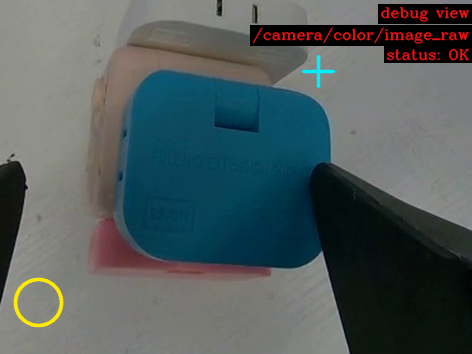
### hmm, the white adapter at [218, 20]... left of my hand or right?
right

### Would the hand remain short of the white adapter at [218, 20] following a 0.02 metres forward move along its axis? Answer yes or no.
yes

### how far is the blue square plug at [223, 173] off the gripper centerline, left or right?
0.016 metres to the right

